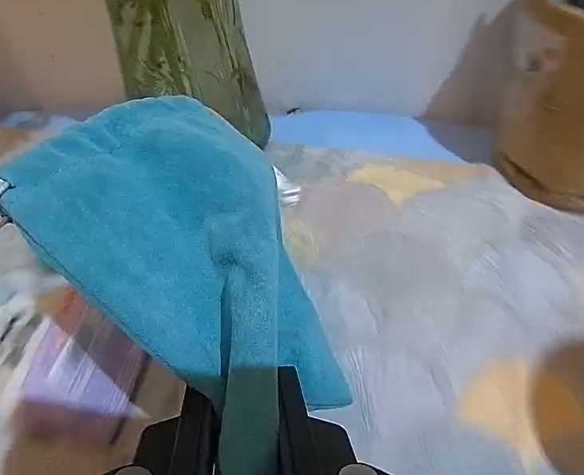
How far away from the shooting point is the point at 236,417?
0.325 ft

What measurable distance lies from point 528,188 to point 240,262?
216mm

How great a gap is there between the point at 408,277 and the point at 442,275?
17mm

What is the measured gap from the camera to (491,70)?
305mm

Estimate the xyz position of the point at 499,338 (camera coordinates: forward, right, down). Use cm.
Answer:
(20.1, 9.3, 4.4)

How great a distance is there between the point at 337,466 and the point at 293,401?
0.070 feet

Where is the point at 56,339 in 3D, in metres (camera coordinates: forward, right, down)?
(0.175, -0.092, 0.040)

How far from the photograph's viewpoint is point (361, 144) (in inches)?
12.36

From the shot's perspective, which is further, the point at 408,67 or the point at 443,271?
the point at 408,67

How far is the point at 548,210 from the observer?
253mm

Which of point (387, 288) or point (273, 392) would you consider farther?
point (387, 288)

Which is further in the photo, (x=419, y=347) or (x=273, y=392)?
(x=419, y=347)

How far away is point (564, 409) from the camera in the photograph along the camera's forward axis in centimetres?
17.4

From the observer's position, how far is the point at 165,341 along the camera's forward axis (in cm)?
10.4

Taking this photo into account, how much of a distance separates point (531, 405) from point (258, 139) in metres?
0.224

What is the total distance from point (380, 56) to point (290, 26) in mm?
64

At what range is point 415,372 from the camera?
19.4cm

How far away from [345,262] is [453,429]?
97 mm

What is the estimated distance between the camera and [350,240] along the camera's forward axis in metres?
0.248

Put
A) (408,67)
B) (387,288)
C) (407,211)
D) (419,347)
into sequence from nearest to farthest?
1. (419,347)
2. (387,288)
3. (407,211)
4. (408,67)

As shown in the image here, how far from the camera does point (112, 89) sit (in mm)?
376

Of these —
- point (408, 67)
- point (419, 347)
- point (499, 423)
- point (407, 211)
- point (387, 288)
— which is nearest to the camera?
point (499, 423)

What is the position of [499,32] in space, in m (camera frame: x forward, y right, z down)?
(0.284, 0.140, -0.134)
